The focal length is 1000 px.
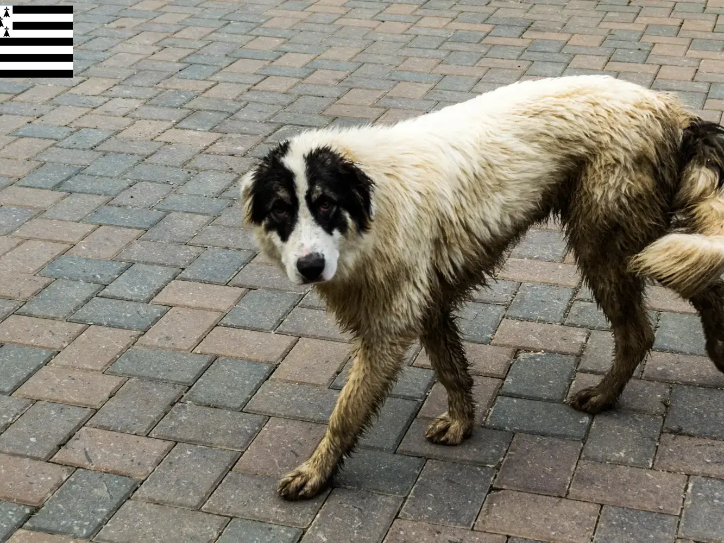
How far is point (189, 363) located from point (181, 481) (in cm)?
87

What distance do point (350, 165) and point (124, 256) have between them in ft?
7.97

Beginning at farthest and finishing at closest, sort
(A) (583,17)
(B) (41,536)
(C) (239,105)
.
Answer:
(A) (583,17) → (C) (239,105) → (B) (41,536)

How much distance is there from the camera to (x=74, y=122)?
7298 millimetres

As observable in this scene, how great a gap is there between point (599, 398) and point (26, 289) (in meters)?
2.99

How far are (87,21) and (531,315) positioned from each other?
20.6ft

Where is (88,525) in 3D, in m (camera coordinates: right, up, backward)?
(-1.00, -0.93, -3.65)

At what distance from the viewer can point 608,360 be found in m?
4.64

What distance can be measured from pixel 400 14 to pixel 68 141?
12.8 feet

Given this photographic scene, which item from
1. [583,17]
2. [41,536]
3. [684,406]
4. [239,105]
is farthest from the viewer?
[583,17]

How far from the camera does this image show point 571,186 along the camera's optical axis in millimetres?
3934

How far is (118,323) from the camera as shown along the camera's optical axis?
4962mm

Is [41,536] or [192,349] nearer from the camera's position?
[41,536]

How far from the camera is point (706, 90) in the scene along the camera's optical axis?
748 cm

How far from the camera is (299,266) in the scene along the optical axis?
3.40 m

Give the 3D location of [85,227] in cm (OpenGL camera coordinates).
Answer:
(-163, 26, -588)

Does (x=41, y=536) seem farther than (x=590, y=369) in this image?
No

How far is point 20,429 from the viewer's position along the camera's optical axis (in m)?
4.19

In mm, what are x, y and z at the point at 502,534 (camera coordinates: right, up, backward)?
(504, -943, -3566)

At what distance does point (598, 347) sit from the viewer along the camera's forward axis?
4730 millimetres

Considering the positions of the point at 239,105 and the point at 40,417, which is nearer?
the point at 40,417

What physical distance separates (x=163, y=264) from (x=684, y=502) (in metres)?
3.06

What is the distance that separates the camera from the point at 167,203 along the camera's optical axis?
20.2 ft
